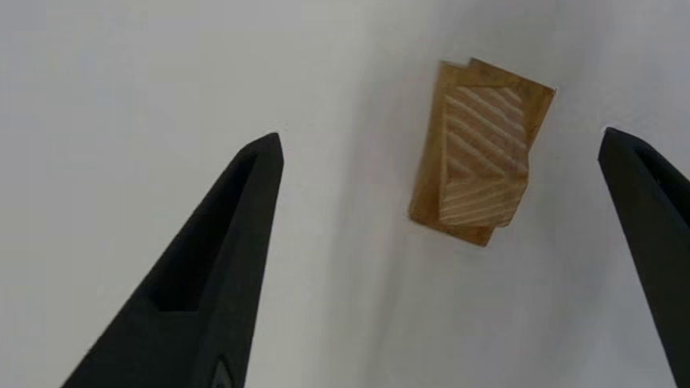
(1) Estimate the camera's range to the block located at (482, 156). Reply in plain English.
Solution: Looks like 15.3 centimetres.
(2) Is the spot at (491, 137) more distant from the camera than 40 centimetres?
Solution: No.
(3) Depth estimate for the spot at (292, 50), please. Reply in plain English.
Solution: Roughly 20.7 centimetres from the viewpoint.
(4) depth from camera for the spot at (317, 199)
Reply in plain English.
Solution: 22.3 centimetres, roughly.
(5) For the log: distance between the spot at (317, 199) and the block located at (482, 156)? Reply in plain English.
Solution: Close to 8.9 centimetres.
